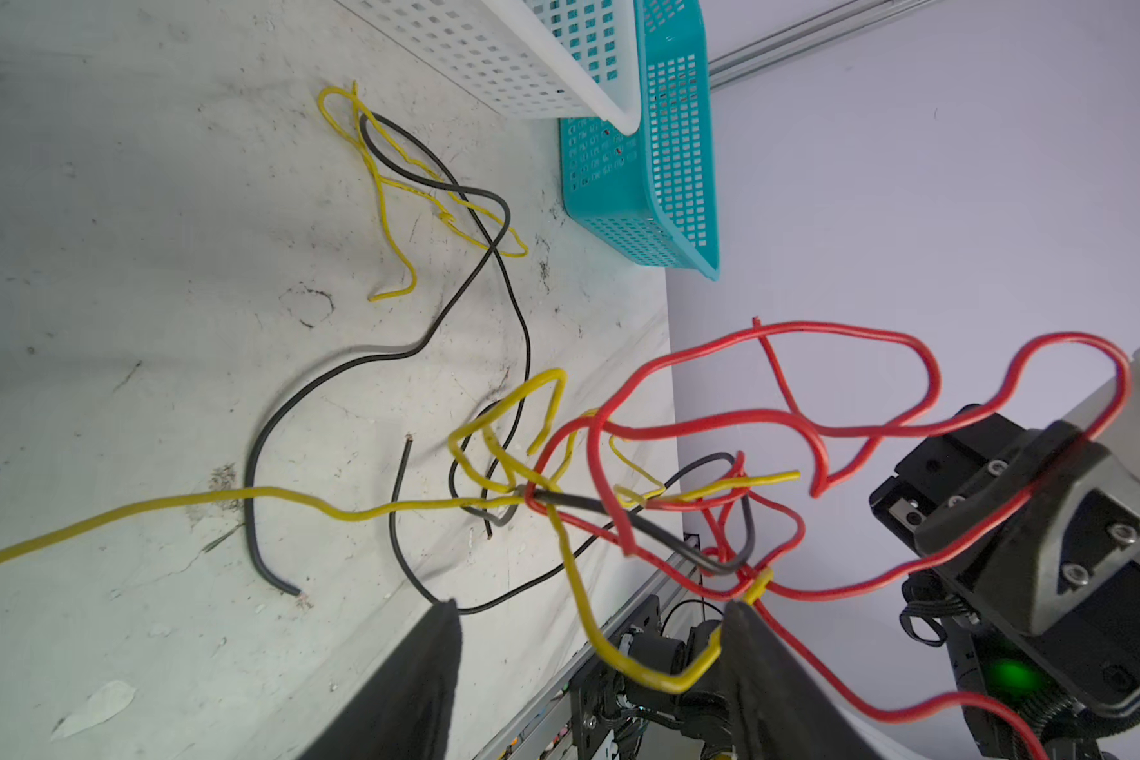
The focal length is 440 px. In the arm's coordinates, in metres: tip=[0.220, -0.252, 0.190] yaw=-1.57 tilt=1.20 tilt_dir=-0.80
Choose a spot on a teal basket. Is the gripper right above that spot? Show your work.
Teal basket: pixel (639, 184)
Going straight down, the gripper lands at: (211, 573)
Error right in the picture ≈ 0.208 m
Error up in the picture ≈ 0.266 m
Picture right, in the arm's axes = (cos(yaw), sin(yaw)) = (cos(-1.57), sin(-1.57)) = (0.001, -1.000)
Picture up, in the arm's axes = (-sin(yaw), cos(yaw)) = (1.000, 0.001)
Move = error right × picture right + error up × picture up = 0.208 × (0.001, -1.000) + 0.266 × (1.000, 0.001) = (0.266, -0.208) m
Target = tip + move = (0.220, -0.252) + (0.266, -0.208) = (0.486, -0.460) m
Length of the move = √(0.266² + (-0.208)²) = 0.338 m
Lined up (within 0.02 m)? 0.338 ≥ 0.02, so no
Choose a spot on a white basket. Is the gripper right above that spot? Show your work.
White basket: pixel (545, 57)
Going straight down, the gripper lands at: (211, 573)
Error right in the picture ≈ 0.060 m
Error up in the picture ≈ 0.238 m
Picture right, in the arm's axes = (cos(yaw), sin(yaw)) = (cos(-1.57), sin(-1.57)) = (0.001, -1.000)
Picture up, in the arm's axes = (-sin(yaw), cos(yaw)) = (1.000, 0.001)
Move = error right × picture right + error up × picture up = 0.060 × (0.001, -1.000) + 0.238 × (1.000, 0.001) = (0.238, -0.060) m
Target = tip + move = (0.220, -0.252) + (0.238, -0.060) = (0.458, -0.312) m
Length of the move = √(0.238² + (-0.060)²) = 0.245 m
Lined up (within 0.02 m)? 0.245 ≥ 0.02, so no
